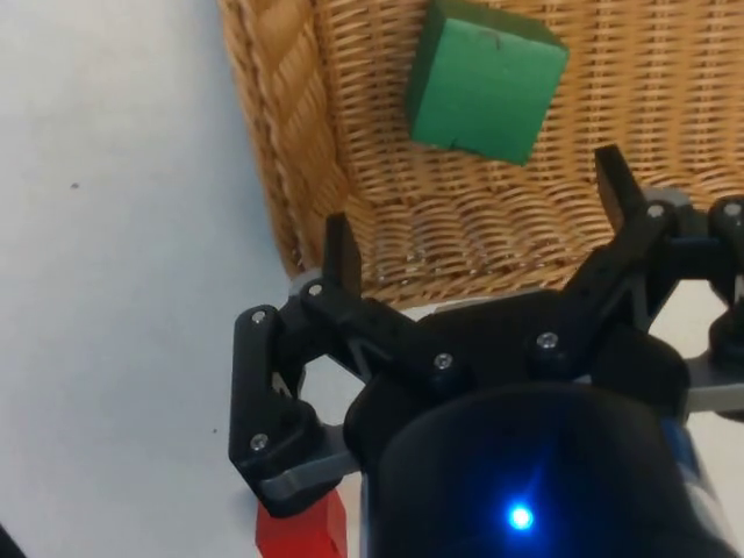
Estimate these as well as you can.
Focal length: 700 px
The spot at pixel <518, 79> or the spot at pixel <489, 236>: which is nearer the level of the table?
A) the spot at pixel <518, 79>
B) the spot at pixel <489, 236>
B) the spot at pixel <489, 236>
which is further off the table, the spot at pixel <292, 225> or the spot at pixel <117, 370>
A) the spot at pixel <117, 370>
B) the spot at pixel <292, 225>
B) the spot at pixel <292, 225>
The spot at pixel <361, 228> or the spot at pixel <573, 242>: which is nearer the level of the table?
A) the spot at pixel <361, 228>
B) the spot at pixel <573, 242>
A) the spot at pixel <361, 228>
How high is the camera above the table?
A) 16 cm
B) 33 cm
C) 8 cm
B) 33 cm
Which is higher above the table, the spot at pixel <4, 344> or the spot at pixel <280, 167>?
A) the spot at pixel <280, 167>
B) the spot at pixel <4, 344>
A) the spot at pixel <280, 167>
